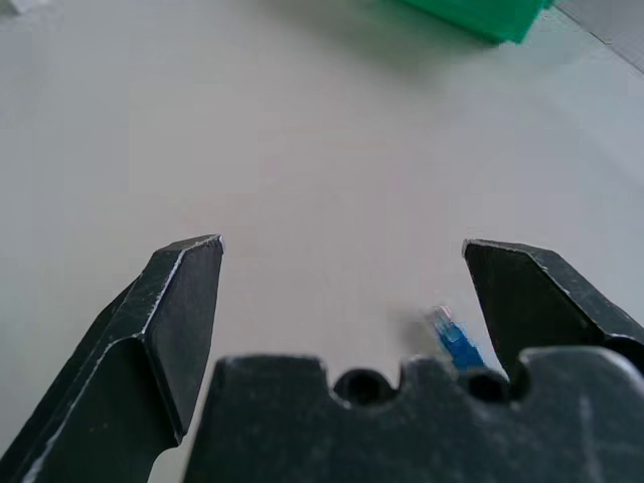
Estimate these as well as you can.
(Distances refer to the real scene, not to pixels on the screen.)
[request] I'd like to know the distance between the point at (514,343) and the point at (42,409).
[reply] 8.2 centimetres
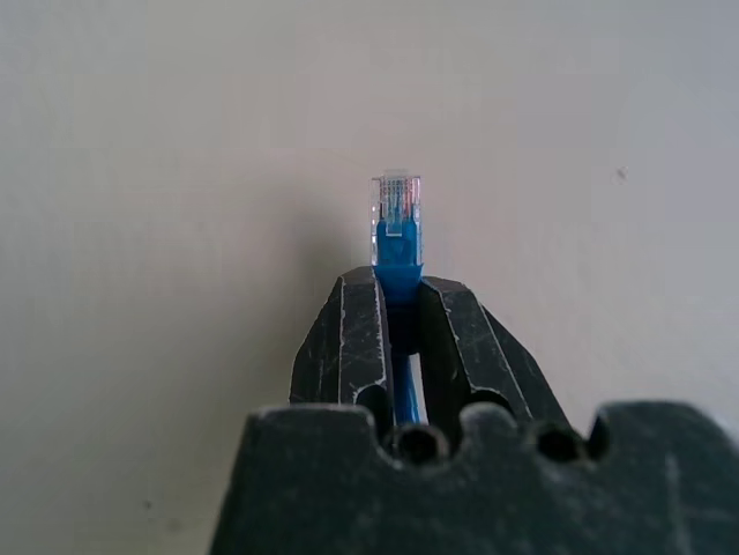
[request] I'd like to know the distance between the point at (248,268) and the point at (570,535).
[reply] 9.6 centimetres
